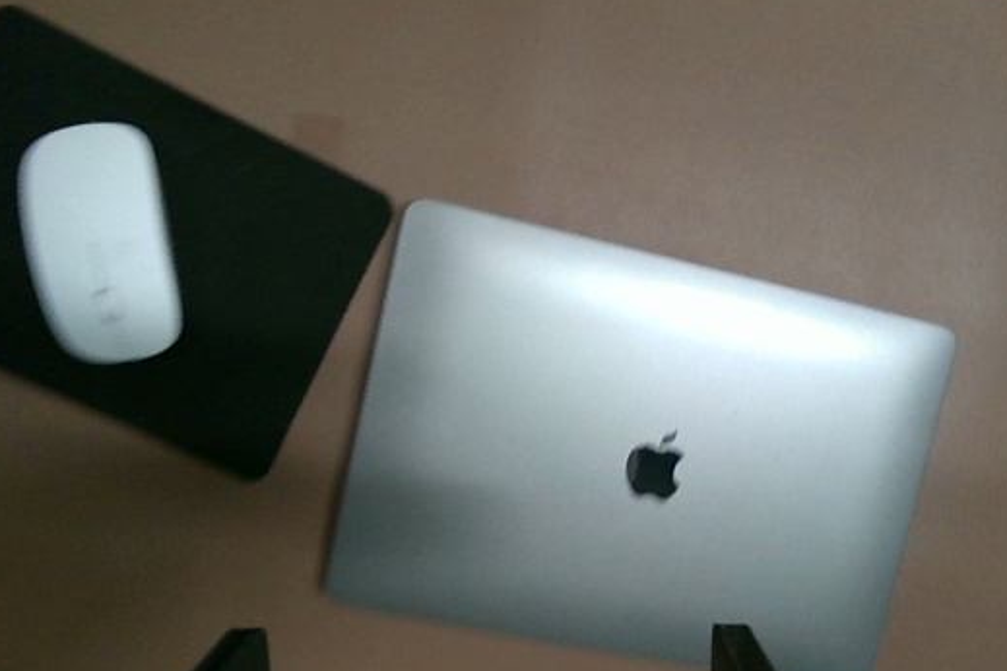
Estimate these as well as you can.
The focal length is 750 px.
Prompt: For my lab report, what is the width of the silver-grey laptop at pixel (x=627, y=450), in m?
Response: I'd put it at 0.210 m.

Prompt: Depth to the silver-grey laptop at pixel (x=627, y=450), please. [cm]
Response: About 39.5 cm from the camera.

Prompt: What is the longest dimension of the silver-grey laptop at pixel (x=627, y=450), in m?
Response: It's about 0.304 m long.

